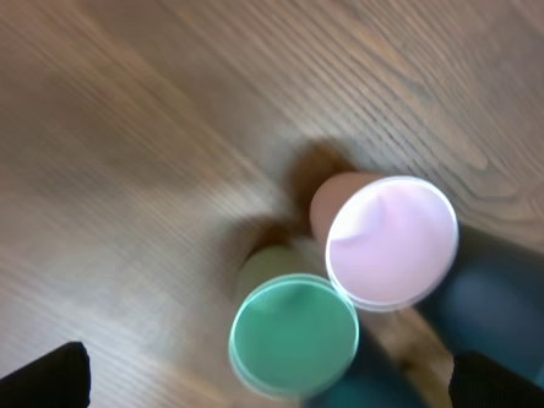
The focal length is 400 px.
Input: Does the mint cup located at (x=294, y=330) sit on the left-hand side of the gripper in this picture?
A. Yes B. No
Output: B. No
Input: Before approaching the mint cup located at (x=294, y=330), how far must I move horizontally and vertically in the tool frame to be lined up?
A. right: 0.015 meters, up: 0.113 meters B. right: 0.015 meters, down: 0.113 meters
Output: B. right: 0.015 meters, down: 0.113 meters
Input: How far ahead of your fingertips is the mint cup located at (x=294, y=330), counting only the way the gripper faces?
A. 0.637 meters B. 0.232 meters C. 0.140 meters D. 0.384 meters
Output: C. 0.140 meters
